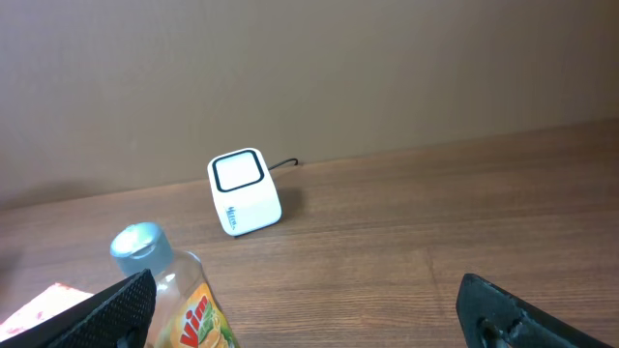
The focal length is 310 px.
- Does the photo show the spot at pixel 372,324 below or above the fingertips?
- The spot at pixel 372,324 appears below the fingertips in the photo.
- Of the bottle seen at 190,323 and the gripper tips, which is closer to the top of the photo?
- The gripper tips are nearer the top of the photo than the bottle seen at 190,323.
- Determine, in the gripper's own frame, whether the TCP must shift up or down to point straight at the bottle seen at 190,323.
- For pointing at the bottle seen at 190,323, the required vertical shift in the gripper's frame is down.
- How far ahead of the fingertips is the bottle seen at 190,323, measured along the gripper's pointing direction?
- The forward offset of the bottle seen at 190,323 from the gripper's fingertips along the gripper's axis is 2.9 in.
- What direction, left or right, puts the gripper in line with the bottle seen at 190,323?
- Horizontally, the bottle seen at 190,323 is offset from the gripper to the left.
